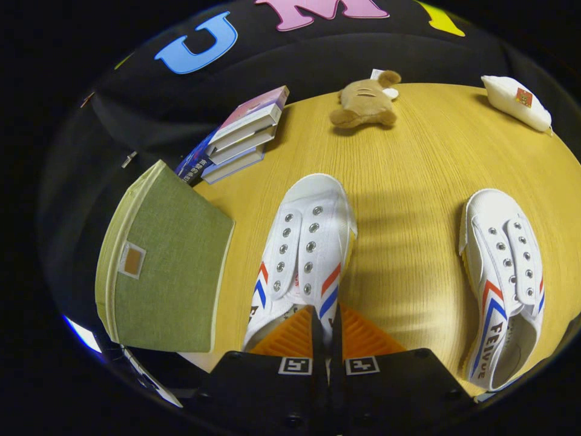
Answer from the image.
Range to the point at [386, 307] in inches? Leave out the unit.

5.9

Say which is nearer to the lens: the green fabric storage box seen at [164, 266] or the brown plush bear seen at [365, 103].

green fabric storage box

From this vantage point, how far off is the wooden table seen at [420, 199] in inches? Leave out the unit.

7.6

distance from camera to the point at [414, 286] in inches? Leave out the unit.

5.8

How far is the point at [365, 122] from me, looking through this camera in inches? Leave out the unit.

11.6

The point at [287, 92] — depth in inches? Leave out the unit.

18.3

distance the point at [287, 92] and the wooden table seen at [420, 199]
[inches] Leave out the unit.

19.8

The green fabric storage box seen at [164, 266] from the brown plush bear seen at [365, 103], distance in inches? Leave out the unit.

16.1

